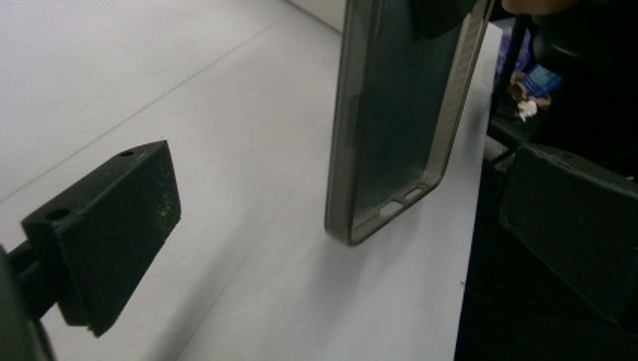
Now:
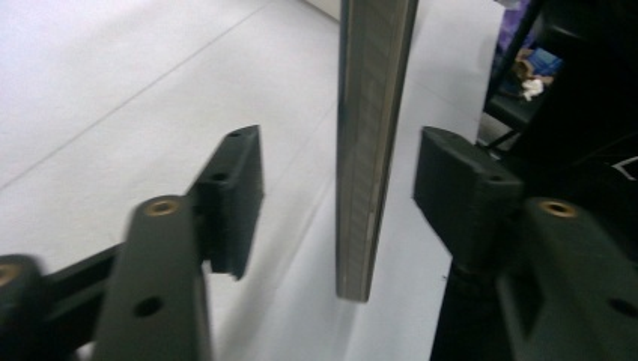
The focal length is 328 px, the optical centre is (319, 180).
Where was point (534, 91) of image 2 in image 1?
[529, 112]
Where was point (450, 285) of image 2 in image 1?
[467, 292]
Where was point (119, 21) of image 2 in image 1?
[142, 30]
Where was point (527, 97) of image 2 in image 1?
[522, 117]
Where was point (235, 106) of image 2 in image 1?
[254, 112]
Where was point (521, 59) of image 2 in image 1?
[515, 81]
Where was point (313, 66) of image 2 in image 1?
[327, 78]
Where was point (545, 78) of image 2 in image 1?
[539, 100]
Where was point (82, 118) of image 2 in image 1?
[106, 119]
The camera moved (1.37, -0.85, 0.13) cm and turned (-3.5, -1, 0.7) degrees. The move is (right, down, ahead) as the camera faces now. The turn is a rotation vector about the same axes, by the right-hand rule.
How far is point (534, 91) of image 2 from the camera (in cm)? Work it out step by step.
In image 1: (529, 112)
Lens distortion: small
Without the rotation = (529, 112) rotated by (3.5, 1, -0.7) degrees = (539, 87)
Parallax in x = 539 - 534 = 5 px, too small to triangulate
Estimated depth: about 78.3 cm
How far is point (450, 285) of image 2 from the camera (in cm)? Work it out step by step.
In image 1: (467, 292)
Lens distortion: small
Without the rotation = (467, 292) rotated by (3.5, 1, -0.7) degrees = (472, 269)
Parallax in x = 472 - 450 = 22 px
Pixels from centre = 472 - 319 = 153 px
Depth = (focal length * move right - pixels from centre * move ahead) / parallax = (328 * 1.37 - 153 * 0.13) / 22 = (449.36 - 19.89) / 22 = 429.47 / 22 = 19.5 cm
